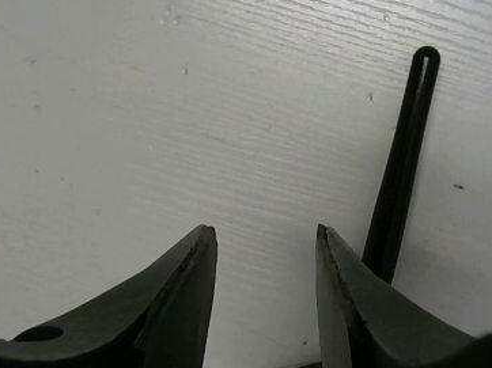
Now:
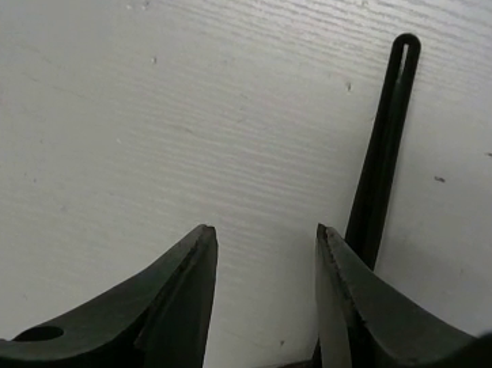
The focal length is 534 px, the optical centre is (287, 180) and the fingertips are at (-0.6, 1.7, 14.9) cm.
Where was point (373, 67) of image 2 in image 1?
[394, 78]
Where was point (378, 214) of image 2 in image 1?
[398, 221]
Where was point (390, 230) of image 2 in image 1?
[410, 236]
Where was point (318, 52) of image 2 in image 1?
[341, 64]
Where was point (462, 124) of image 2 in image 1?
[481, 133]
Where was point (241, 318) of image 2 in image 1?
[264, 318]
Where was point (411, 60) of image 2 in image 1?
[430, 72]
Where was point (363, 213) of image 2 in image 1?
[384, 220]
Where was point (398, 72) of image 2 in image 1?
[419, 84]
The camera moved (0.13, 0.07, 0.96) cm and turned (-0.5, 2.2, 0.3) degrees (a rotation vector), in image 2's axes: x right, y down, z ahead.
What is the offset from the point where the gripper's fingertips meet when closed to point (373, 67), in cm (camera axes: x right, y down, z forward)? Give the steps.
Match in image 1: (394, 78)
Lens distortion: small
Without the rotation = (394, 78) rotated by (0.5, -2.2, -0.3) degrees = (372, 73)
Disparity in y = 73 − 67 = 6 px, too small to triangulate
Estimated depth ≈ 21.1 cm
Right of the camera = (x − centre x) × depth / focal length = (373 − 287) × 21.1 / 534 = 3.4 cm
Down from the camera = (y − centre y) × depth / focal length = (67 − 180) × 21.1 / 534 = -4.5 cm
Offset = (right, down, depth) − fingertips = (3.4, -4.5, 21.1) − (-0.6, 1.7, 14.9) = (4.0, -6.2, 6.2) cm
If I closed now, would that point be between the fingertips? no
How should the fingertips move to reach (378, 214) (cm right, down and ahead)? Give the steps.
Match in image 1: (398, 221)
Lens distortion: small
Without the rotation = (398, 221) rotated by (0.5, -2.2, -0.3) degrees = (377, 216)
Disparity in y = 216 − 214 = 2 px, too small to triangulate
Estimated depth ≈ 21.2 cm
Right of the camera = (x − centre x) × depth / focal length = (378 − 287) × 21.2 / 534 = 3.6 cm
Down from the camera = (y − centre y) × depth / focal length = (214 − 180) × 21.2 / 534 = 1.3 cm
Offset = (right, down, depth) − fingertips = (3.6, 1.3, 21.2) − (-0.6, 1.7, 14.9) = (4.2, -0.4, 6.3) cm
If I closed now, would that point be between the fingertips? no
